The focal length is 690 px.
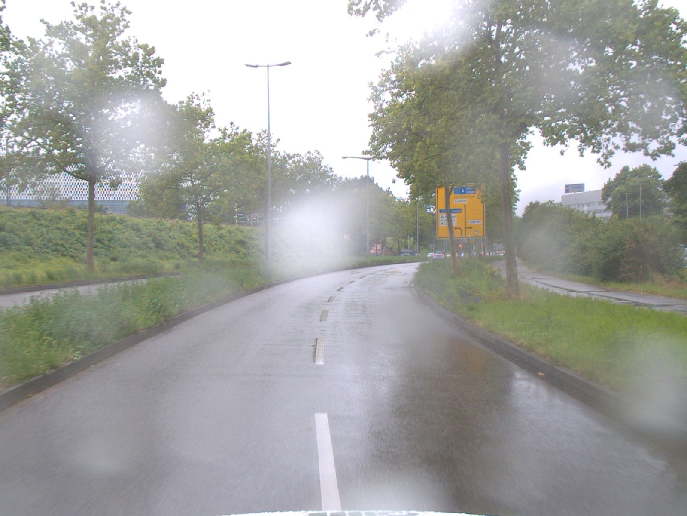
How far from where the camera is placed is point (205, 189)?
46.9 m

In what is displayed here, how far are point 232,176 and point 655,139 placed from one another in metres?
33.0

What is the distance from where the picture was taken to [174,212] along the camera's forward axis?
54.4 m

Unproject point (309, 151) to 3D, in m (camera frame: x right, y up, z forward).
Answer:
(-3.89, 11.67, 79.25)

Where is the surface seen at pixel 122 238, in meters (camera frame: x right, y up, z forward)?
(-22.56, 1.84, 70.23)

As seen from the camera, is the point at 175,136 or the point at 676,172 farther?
the point at 175,136

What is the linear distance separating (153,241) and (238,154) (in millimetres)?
31187

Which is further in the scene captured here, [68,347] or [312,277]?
[312,277]

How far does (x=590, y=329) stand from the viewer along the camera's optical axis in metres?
10.8

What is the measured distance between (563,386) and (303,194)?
59.5 meters

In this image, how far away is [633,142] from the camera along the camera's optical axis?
18.5 metres

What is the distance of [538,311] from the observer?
14.2 metres

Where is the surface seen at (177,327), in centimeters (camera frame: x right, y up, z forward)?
(-329, -131, 1370)

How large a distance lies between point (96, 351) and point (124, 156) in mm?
31162

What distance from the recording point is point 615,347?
9.02 metres

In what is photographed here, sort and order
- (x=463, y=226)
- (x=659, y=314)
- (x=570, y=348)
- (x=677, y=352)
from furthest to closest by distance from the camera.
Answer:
(x=463, y=226) > (x=659, y=314) > (x=570, y=348) > (x=677, y=352)

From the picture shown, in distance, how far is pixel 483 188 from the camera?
41.5m

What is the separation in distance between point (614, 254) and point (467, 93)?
16240 millimetres

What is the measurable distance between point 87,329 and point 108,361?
1.69 ft

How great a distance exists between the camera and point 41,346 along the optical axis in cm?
812

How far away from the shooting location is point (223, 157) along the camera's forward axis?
152 feet

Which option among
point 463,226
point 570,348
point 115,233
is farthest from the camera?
point 115,233

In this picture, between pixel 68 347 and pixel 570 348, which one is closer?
pixel 68 347
